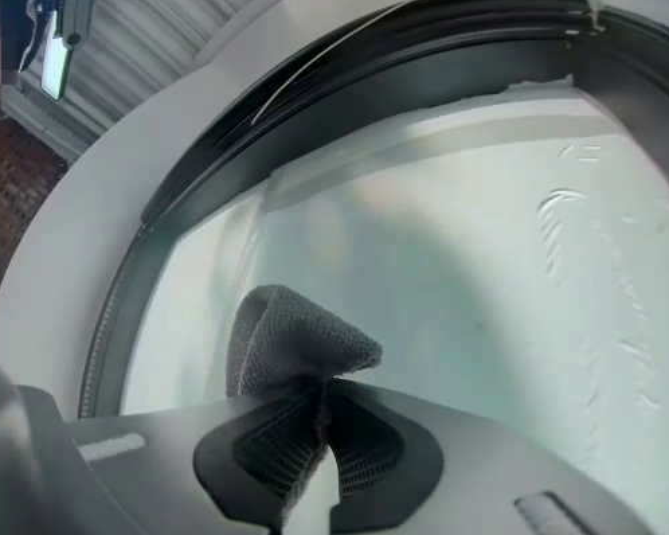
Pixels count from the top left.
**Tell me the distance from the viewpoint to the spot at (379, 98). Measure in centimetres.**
18.7

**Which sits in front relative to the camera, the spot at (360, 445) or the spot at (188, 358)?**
spot at (360, 445)

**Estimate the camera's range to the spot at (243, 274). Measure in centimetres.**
20.5

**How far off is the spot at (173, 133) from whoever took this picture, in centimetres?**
54.4

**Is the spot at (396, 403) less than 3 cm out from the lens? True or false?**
False

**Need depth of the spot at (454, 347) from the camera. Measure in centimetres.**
8.7

